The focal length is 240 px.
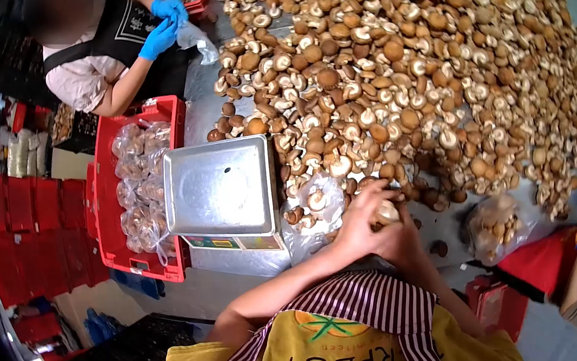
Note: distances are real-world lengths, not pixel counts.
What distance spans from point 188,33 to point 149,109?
0.310 meters

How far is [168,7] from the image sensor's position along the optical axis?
1.688 feet

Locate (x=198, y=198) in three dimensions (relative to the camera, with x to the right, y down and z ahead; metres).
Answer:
(-0.247, 0.051, 0.620)

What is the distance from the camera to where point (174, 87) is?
77.2 centimetres

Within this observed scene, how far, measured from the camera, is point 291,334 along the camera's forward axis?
0.243 m

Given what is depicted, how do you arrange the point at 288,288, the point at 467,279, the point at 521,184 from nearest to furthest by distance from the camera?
the point at 288,288 < the point at 521,184 < the point at 467,279

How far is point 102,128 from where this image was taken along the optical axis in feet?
2.342

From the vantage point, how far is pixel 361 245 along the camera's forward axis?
1.290 ft

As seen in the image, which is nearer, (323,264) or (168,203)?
(323,264)

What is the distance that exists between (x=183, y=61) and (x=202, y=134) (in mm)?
308

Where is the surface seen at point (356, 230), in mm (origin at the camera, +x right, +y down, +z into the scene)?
(117, 89, 399)

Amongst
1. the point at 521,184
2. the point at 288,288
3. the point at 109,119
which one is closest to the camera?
the point at 288,288

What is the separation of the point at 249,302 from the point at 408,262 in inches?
11.83

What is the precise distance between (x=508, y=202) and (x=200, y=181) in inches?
34.28

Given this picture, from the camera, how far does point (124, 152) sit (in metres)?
0.780

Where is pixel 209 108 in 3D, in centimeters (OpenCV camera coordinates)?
(-26.9, -23.5, 74.0)

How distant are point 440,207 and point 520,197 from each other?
1.022 feet

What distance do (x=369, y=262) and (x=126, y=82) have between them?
904 millimetres

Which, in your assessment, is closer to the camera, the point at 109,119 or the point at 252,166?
the point at 252,166

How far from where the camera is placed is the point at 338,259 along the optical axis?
39.5 centimetres

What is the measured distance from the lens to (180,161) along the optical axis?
0.638 meters

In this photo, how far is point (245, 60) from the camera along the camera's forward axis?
0.642 metres

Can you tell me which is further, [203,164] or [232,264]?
[232,264]
